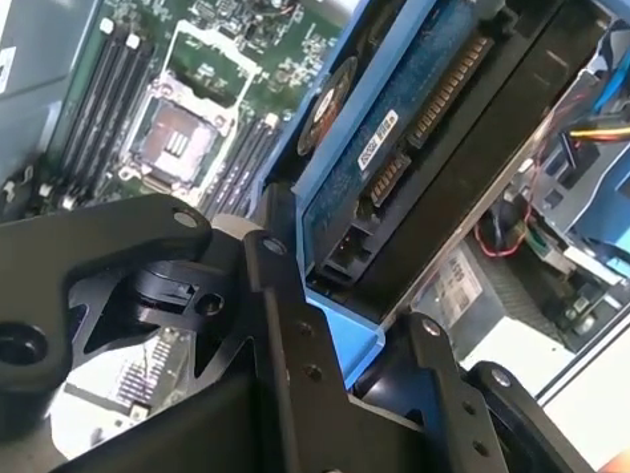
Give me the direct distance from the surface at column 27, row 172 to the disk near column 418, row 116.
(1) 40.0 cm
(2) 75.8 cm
(1)
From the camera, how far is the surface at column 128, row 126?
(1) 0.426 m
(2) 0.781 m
(1)
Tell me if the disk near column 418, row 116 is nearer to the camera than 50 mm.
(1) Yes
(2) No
(2)
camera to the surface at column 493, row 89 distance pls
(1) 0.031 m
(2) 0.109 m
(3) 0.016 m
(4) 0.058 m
(2)
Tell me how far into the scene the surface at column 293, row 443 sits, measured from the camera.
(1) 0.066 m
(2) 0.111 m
(1)
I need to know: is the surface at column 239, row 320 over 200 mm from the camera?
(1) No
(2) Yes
(1)
